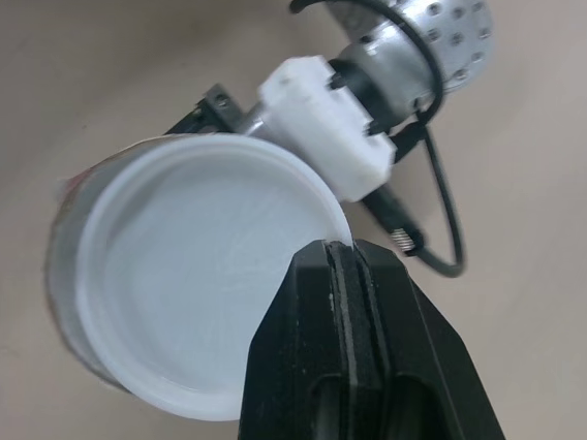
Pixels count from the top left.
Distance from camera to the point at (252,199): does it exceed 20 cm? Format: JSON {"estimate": false}
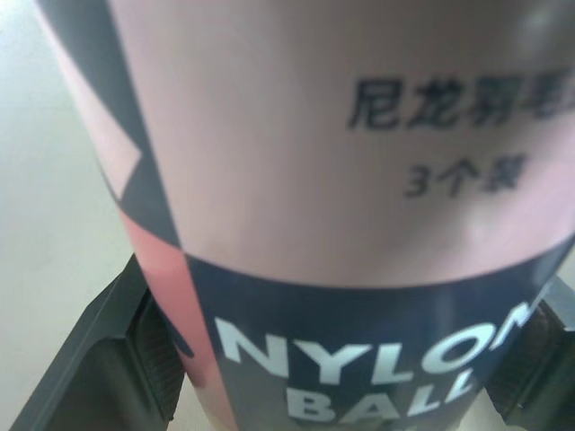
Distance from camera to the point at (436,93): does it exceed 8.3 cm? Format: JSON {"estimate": false}
